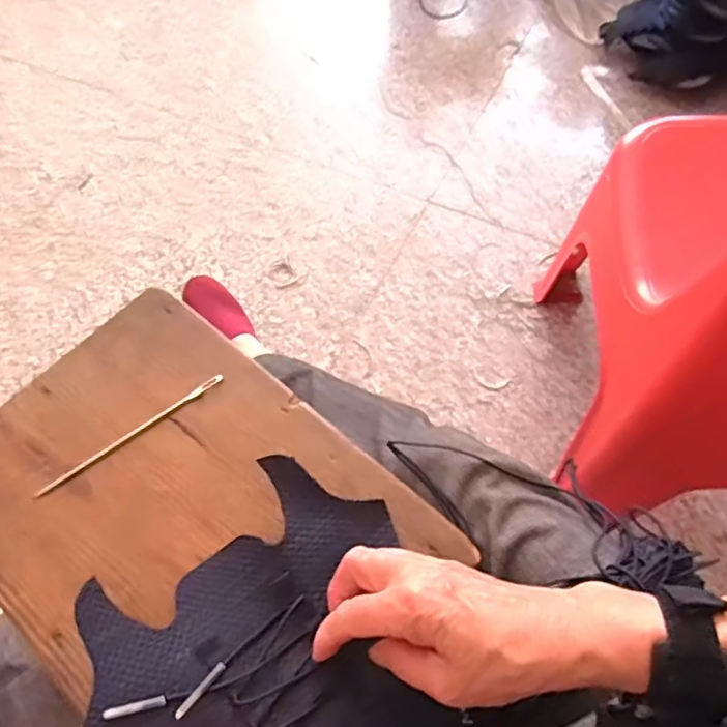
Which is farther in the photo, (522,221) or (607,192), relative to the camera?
(522,221)

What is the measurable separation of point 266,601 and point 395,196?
84.1cm

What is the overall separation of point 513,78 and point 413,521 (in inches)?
42.60

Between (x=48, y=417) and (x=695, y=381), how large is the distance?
0.517m

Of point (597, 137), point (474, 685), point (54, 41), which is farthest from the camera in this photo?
point (54, 41)

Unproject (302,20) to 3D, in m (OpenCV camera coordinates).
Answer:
(-0.130, -0.736, 1.387)

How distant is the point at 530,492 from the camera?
52.3 cm

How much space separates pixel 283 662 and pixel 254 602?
39 millimetres

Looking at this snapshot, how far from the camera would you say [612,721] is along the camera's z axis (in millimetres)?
323

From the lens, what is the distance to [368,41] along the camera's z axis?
1330 millimetres

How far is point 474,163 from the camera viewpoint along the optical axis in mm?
1145

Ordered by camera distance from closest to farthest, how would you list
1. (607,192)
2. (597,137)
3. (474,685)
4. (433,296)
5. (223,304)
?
(474,685), (607,192), (223,304), (433,296), (597,137)

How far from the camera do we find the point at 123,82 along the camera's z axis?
126.9 cm

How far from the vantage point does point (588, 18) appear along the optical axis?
131.3 cm

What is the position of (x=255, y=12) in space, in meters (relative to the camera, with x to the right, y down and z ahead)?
(-0.231, -0.749, 1.383)

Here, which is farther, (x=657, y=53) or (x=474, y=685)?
(x=657, y=53)

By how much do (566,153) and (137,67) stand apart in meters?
0.853

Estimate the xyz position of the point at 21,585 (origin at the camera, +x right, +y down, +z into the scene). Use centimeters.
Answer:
(-22.1, 14.3, 41.8)

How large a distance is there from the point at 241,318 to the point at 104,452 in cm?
46.8

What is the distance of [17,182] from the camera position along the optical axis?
1144 mm

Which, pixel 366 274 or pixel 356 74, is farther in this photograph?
pixel 356 74

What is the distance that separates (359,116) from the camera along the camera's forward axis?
3.952 ft

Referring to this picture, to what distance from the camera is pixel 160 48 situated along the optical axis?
1318mm
